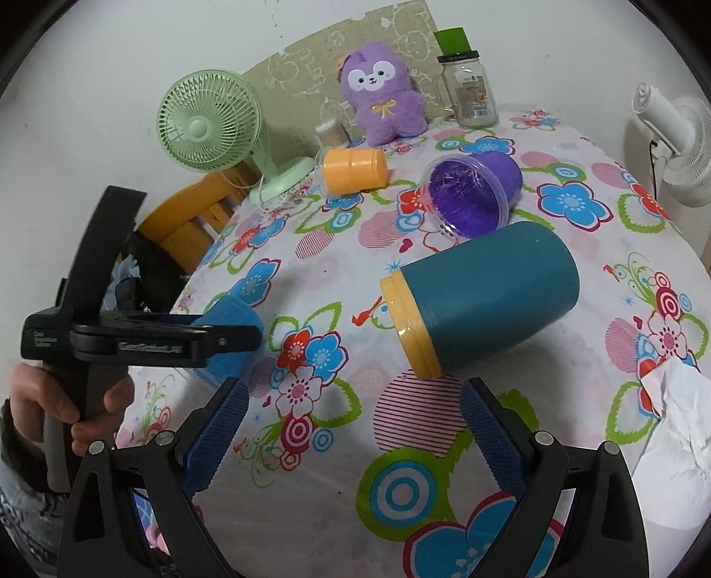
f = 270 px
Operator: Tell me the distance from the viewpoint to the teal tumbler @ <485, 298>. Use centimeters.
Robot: Roughly 11.9 cm from the viewpoint.
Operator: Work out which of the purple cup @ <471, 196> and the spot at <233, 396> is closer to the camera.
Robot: Looks like the spot at <233, 396>.
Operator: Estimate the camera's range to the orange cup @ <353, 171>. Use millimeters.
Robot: Estimated at 311 mm.
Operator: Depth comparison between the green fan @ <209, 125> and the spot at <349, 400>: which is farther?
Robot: the green fan @ <209, 125>
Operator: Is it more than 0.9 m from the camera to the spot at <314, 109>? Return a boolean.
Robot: False
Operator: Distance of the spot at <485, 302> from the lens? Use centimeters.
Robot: Maybe 11.8 cm.
